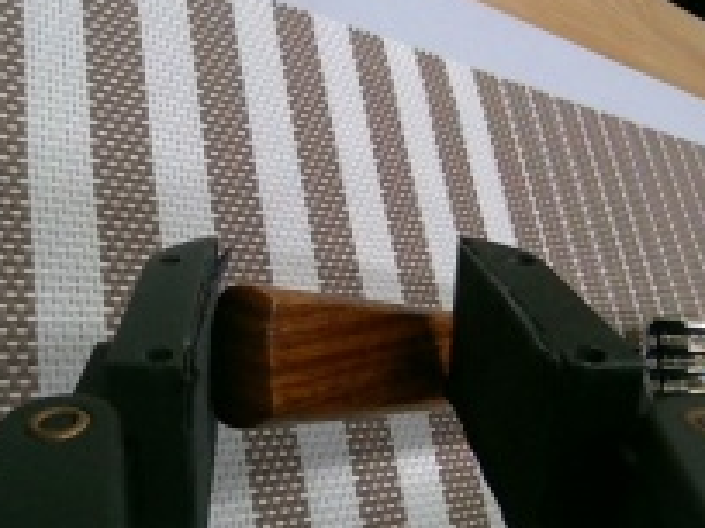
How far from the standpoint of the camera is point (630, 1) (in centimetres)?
36.8

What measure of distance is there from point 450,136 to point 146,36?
8.5cm

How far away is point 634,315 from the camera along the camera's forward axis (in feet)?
0.736

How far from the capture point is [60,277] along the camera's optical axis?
11.6 cm

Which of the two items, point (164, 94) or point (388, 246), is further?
point (388, 246)

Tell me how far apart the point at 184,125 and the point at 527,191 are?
105 millimetres

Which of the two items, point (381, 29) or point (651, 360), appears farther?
point (651, 360)

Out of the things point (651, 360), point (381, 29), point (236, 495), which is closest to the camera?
point (236, 495)

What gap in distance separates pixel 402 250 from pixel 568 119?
99 millimetres

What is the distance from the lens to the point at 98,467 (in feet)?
0.198

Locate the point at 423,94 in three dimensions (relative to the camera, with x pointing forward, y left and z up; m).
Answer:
(0.194, -0.018, 0.043)

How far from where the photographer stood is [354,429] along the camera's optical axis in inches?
5.65

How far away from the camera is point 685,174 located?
0.282 meters

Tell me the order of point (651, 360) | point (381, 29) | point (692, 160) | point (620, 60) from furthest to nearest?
point (620, 60) → point (692, 160) → point (651, 360) → point (381, 29)

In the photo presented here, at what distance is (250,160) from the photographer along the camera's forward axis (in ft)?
0.489

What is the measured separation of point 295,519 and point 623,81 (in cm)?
21.2

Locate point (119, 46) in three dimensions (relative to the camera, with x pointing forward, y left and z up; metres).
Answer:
(0.138, 0.044, 0.041)

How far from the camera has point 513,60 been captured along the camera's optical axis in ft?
0.759

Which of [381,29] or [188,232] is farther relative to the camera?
[381,29]

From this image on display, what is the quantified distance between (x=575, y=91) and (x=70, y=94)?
0.573 ft

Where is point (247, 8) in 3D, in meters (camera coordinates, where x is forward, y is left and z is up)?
(0.163, 0.023, 0.056)

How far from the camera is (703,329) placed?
0.780 feet
